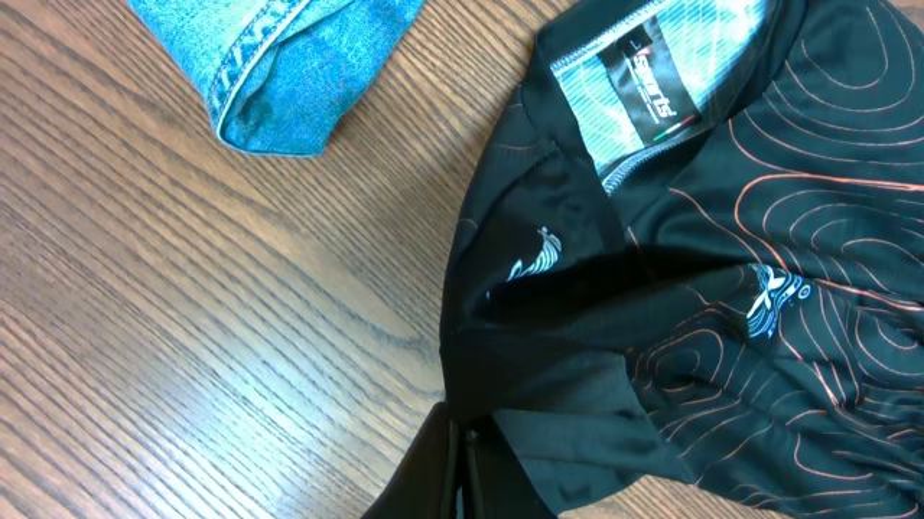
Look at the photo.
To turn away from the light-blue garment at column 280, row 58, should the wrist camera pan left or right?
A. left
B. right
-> B. right
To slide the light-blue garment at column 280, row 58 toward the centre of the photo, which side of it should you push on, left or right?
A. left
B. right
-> A. left
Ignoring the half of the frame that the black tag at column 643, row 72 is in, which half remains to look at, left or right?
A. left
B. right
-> A. left
